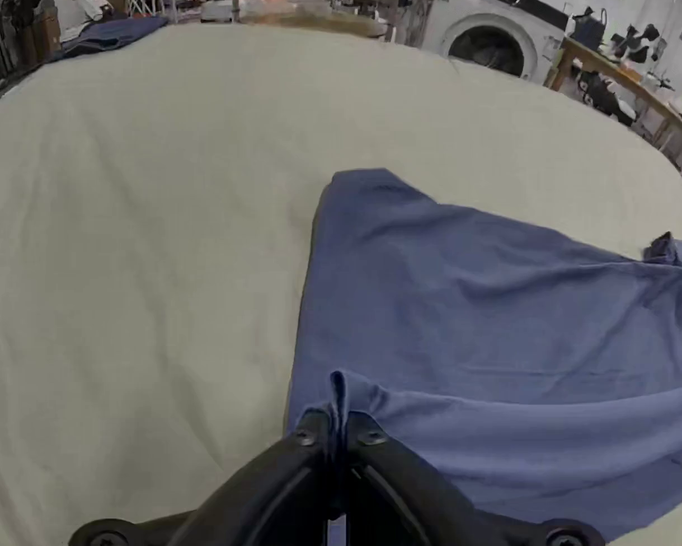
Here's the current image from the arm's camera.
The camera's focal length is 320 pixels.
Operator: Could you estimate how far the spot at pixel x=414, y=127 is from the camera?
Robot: 37 cm
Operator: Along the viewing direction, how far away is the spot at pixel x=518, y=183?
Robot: 34 cm
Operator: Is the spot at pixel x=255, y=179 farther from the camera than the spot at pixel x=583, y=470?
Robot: yes
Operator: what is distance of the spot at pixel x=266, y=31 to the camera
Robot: 60 cm
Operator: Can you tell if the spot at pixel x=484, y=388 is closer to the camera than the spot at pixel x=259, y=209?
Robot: yes
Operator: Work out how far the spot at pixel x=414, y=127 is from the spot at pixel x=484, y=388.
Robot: 32 cm
